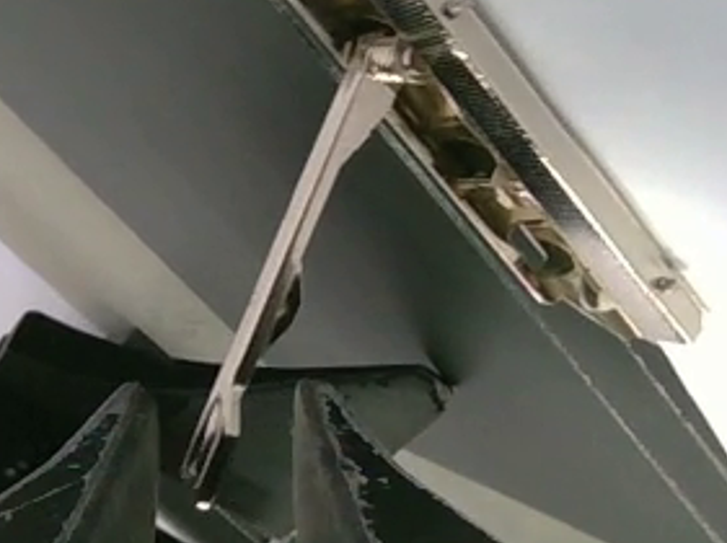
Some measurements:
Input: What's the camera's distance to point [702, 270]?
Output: Estimated at 5.4 in.
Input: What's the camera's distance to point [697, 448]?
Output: Estimated at 7.6 in.
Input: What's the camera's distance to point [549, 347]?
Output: Estimated at 7.9 in.
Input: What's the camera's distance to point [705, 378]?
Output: Estimated at 6.4 in.
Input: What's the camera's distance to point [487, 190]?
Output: Estimated at 5.9 in.
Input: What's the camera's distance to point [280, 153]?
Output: Estimated at 8.4 in.
